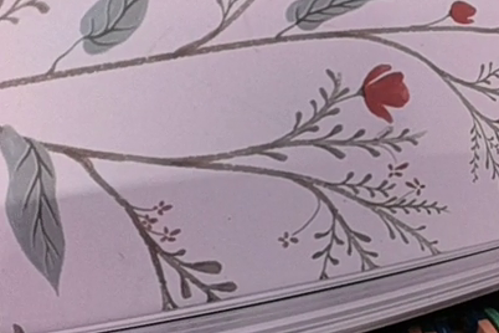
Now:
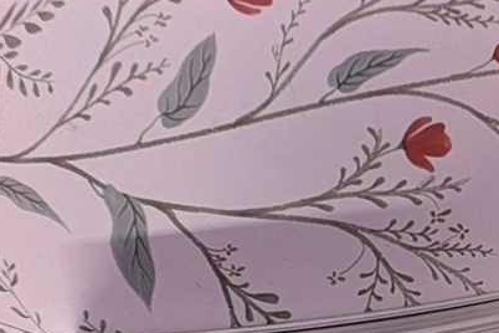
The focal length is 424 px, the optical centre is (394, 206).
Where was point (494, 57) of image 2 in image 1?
[450, 14]
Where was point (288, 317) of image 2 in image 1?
[233, 290]
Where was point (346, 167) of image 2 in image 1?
[303, 111]
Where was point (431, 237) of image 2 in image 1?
[388, 193]
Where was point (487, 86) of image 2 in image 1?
[443, 41]
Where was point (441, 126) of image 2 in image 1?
[400, 75]
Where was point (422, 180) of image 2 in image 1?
[381, 131]
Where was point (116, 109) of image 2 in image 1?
[25, 29]
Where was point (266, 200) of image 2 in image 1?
[209, 147]
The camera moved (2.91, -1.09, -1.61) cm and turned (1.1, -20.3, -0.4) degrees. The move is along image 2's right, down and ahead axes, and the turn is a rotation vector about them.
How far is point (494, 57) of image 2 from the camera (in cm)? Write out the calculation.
In image 1: (450, 14)
Lens distortion: too large to triangulate
Depth: about 13.0 cm
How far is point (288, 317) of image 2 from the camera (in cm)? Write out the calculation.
In image 1: (233, 290)
Lens distortion: too large to triangulate
Depth: about 12.5 cm
